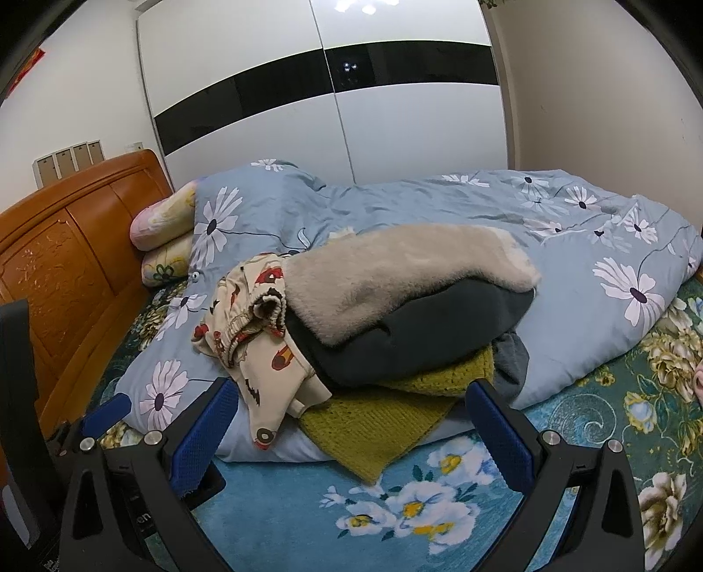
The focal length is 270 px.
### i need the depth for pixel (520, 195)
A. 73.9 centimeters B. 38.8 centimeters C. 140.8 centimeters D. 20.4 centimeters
A

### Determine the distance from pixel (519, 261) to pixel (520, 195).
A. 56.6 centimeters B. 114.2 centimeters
A

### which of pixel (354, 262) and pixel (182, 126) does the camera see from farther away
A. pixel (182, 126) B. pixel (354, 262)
A

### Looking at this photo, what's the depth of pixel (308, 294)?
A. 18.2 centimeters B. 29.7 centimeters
B

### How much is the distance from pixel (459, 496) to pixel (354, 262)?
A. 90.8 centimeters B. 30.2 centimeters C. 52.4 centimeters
B

